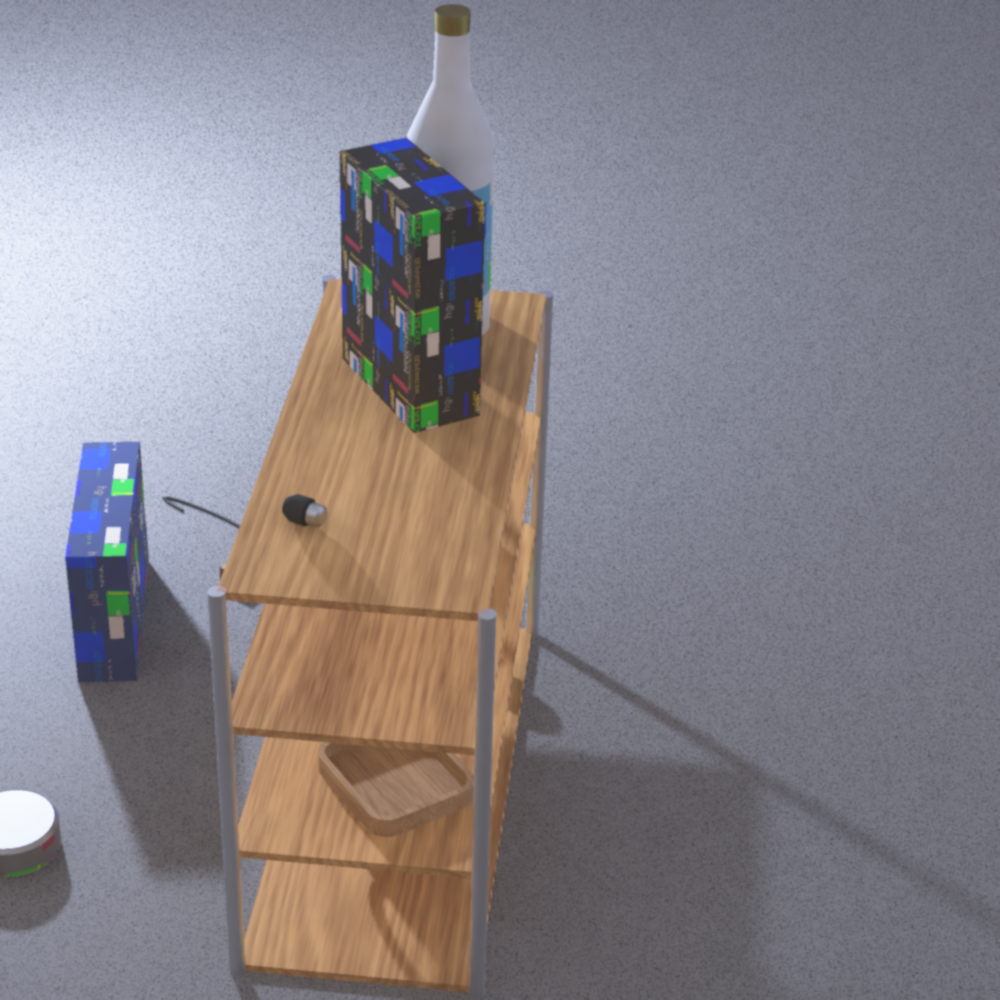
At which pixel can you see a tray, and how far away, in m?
(395, 785), 1.890 m

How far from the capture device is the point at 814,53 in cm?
364.1

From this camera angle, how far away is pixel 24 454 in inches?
101.18

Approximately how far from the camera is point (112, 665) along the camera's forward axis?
2.212m

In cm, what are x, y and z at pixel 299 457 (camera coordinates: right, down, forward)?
(-16.6, -3.5, 183.6)

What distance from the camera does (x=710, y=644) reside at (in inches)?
90.60

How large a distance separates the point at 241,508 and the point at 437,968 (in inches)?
29.44

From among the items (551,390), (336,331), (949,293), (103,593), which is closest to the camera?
(336,331)

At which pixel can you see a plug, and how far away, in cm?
[304, 511], 174.1 cm

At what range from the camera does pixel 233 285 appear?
9.596ft

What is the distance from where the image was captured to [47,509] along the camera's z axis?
247.7 cm

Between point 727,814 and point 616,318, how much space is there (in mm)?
958

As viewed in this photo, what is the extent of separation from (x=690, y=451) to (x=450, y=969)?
892mm

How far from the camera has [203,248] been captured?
3010mm

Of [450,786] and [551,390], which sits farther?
[551,390]

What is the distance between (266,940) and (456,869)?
0.215m

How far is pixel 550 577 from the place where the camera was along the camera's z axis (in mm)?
2393

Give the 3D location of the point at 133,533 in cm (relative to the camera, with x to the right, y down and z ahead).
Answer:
(-36.7, 3.4, 221.6)
